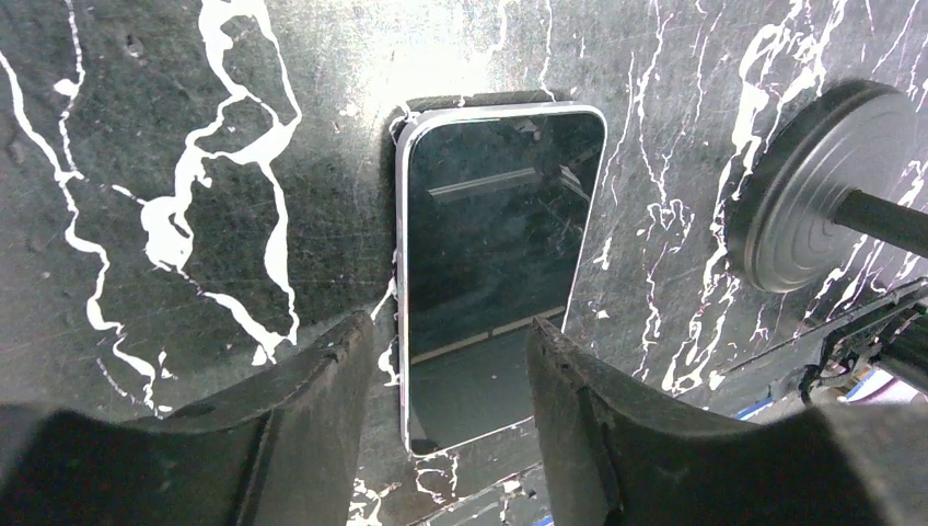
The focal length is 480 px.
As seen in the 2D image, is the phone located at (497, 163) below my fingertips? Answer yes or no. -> no
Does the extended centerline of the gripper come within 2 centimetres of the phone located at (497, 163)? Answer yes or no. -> no
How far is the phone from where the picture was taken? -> about 14.6 centimetres
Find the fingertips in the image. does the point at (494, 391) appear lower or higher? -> lower
